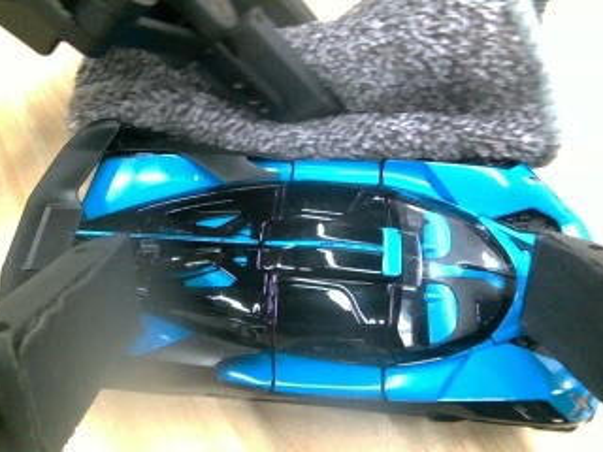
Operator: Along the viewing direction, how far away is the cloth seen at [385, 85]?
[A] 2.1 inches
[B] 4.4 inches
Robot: B
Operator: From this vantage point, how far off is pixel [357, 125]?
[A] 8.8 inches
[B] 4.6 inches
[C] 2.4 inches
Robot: B
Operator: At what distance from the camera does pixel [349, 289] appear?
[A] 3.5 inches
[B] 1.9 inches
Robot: A
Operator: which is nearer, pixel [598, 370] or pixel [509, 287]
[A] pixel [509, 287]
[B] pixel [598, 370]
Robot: B
